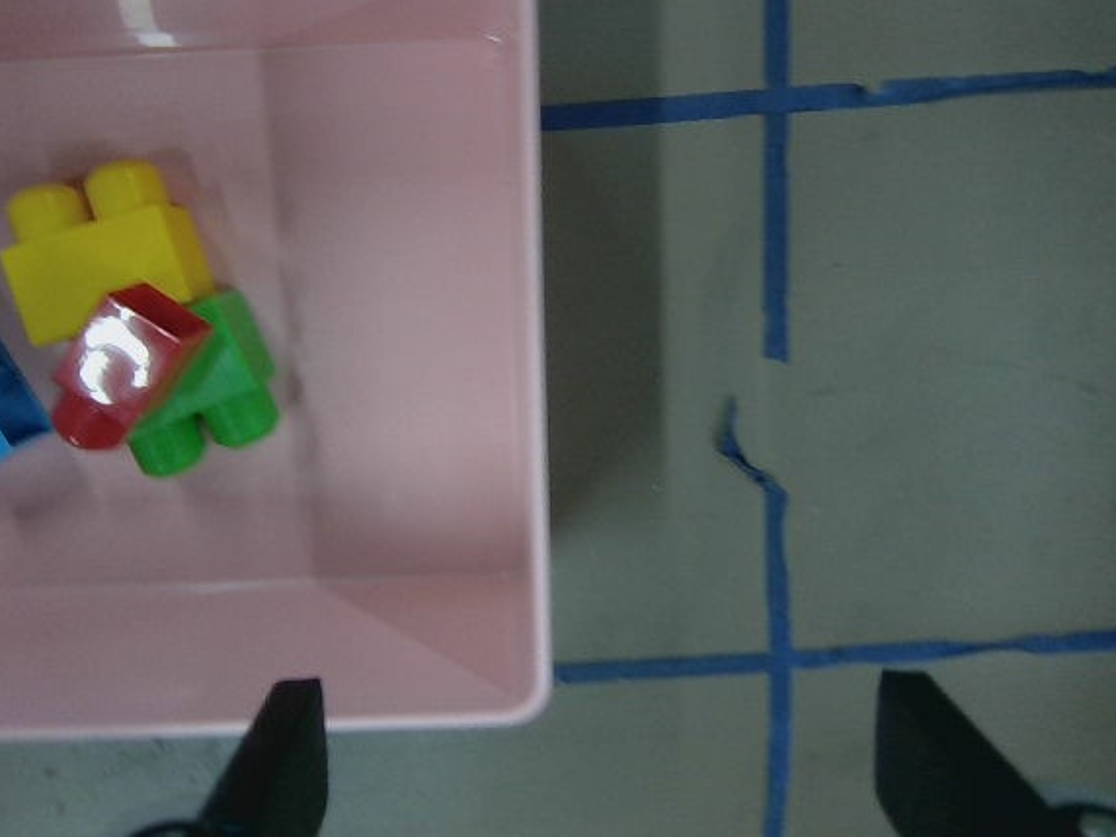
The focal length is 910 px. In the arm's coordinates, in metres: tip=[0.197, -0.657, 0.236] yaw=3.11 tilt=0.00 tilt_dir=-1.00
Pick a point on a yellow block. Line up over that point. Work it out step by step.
Yellow block: pixel (77, 252)
Where the gripper would land: (559, 443)
Error right in the image ≈ -0.180 m
Error up in the image ≈ 0.084 m
Image right, in the arm's axes = (cos(yaw), sin(yaw)) = (cos(3.11), sin(3.11)) = (-1.000, 0.032)
Image up, in the arm's axes = (-sin(yaw), cos(yaw)) = (-0.032, -1.000)
Move = error right × image right + error up × image up = -0.180 × (-1.000, 0.032) + 0.084 × (-0.032, -1.000) = (0.177, -0.090) m
Goal = tip + move = (0.197, -0.657) + (0.177, -0.090) = (0.374, -0.747) m
Distance to move = √(0.177² + (-0.090)²) = 0.199 m
Lined up before moving (within 0.02 m)? 0.199 ≥ 0.02, so no
